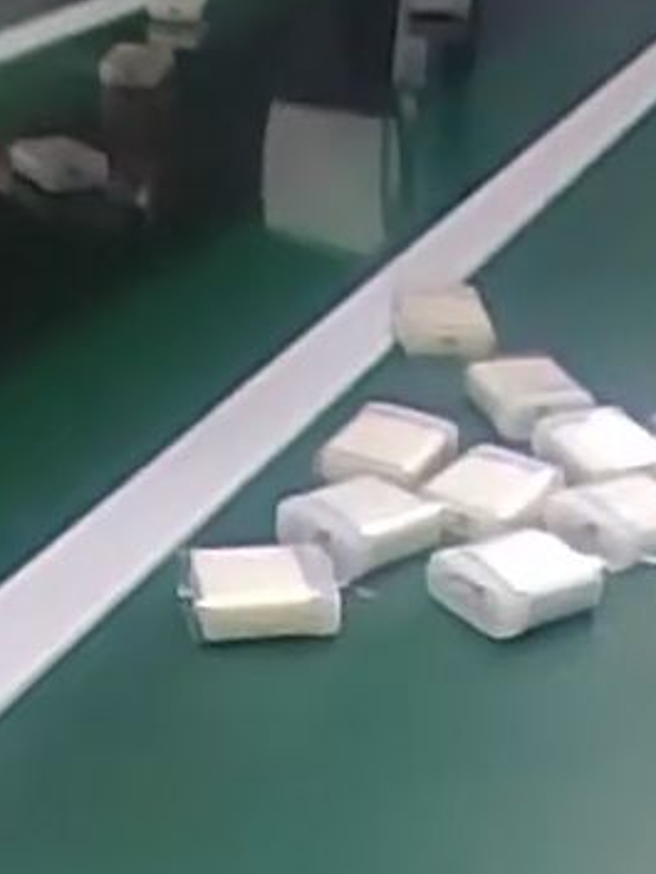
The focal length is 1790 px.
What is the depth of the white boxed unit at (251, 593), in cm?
59.6
